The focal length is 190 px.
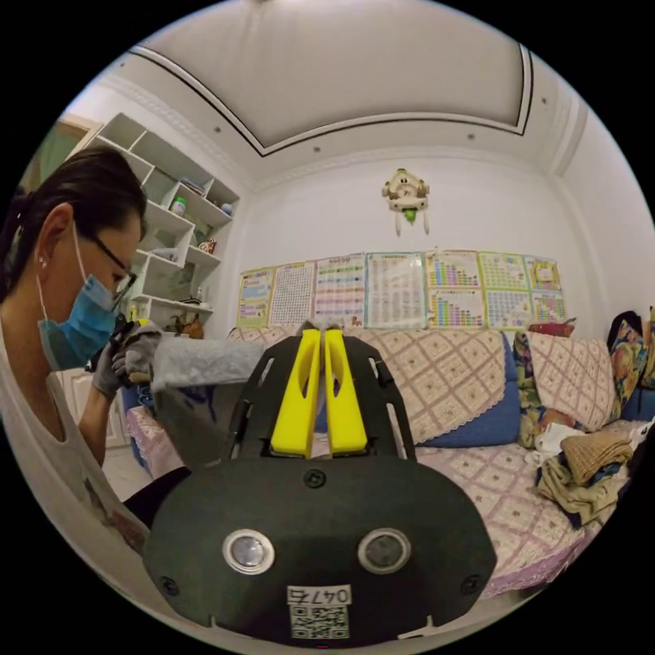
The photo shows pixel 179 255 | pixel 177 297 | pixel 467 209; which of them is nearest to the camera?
pixel 467 209

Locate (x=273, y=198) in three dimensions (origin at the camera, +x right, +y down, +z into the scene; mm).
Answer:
(-838, -2056, 2508)

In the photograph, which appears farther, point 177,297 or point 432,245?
point 177,297

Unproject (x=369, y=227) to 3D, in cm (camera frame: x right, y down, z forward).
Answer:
(46.2, -110.2, 186.2)

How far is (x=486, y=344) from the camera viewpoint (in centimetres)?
104.0

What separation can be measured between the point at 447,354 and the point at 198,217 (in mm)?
3603

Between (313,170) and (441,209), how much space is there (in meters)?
1.878

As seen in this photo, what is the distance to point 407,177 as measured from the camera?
1.587 m

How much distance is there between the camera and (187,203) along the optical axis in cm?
190.1

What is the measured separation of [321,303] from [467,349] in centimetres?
145.9

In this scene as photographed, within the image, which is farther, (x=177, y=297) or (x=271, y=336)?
(x=177, y=297)

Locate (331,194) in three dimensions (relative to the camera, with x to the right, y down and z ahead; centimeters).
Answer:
(5.8, -173.5, 208.7)

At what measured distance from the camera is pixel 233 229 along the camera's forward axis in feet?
8.271

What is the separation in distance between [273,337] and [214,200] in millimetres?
2644

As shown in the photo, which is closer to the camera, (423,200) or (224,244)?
(423,200)

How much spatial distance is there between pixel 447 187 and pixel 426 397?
2177 millimetres

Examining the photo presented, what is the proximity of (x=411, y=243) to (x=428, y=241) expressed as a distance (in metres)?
0.168

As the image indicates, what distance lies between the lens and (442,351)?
1.164 m

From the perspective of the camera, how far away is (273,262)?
237.9 cm

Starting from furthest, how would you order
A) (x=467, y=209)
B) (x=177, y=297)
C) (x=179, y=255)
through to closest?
(x=177, y=297), (x=179, y=255), (x=467, y=209)

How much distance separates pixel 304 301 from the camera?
213.5 centimetres

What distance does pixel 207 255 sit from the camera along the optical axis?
224.8 cm

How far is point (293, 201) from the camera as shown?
233.0 cm
